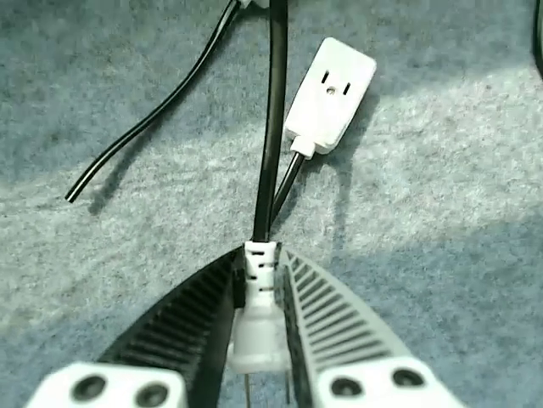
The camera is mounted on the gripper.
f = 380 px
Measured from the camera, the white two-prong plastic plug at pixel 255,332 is 12.5 cm away.
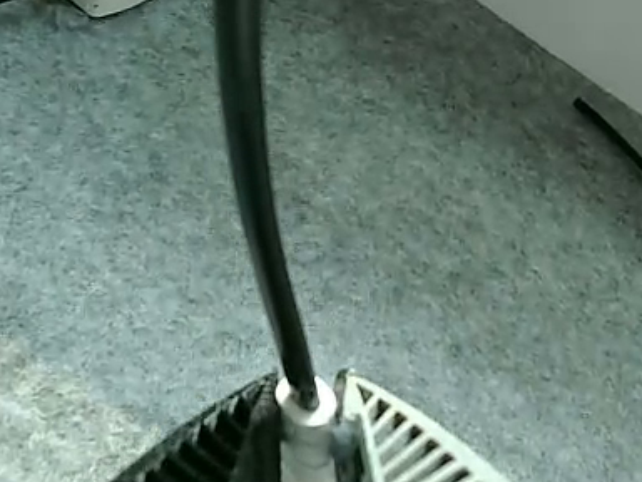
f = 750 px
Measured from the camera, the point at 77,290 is 19.7 cm away.
